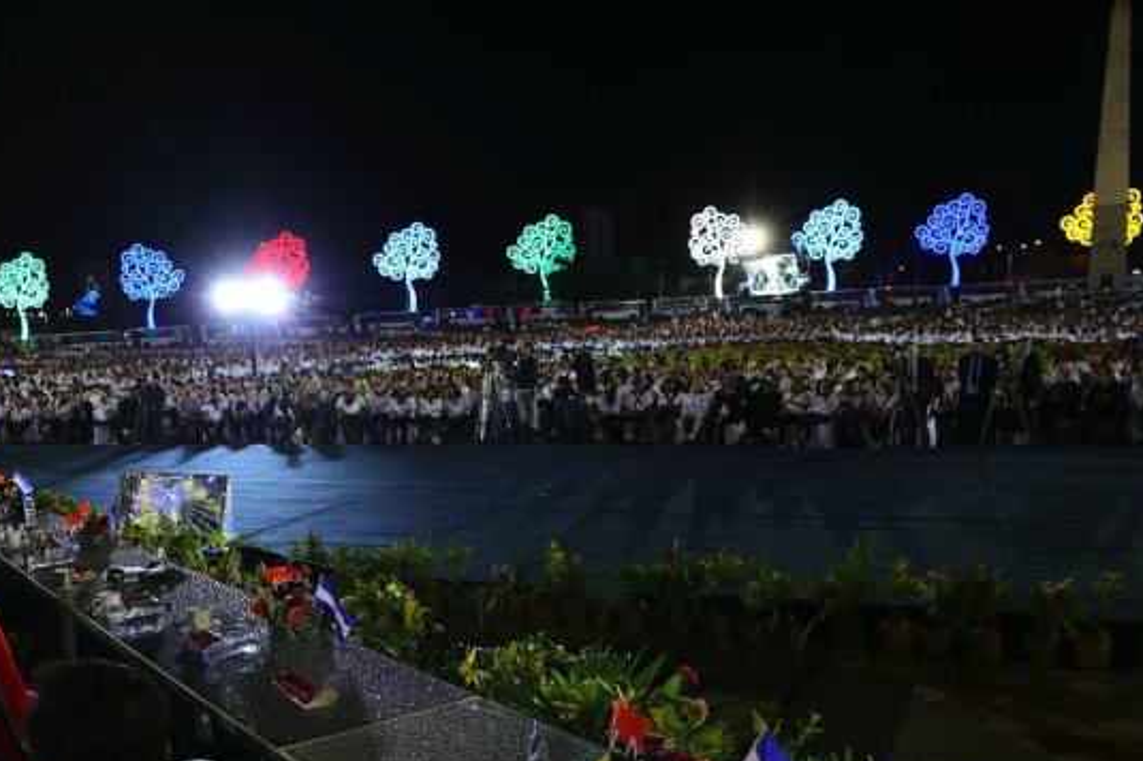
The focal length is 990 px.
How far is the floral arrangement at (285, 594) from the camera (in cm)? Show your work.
Endpoints: (250, 610), (320, 611)
True size ~ 30.9 cm
Size in pixels = sqrt((320 - 250)**2 + (611 - 610)**2) = 70 px
Distance from the camera = focal length * true size / size in pixels = 990 * 30.9 / 70 = 437.0 cm
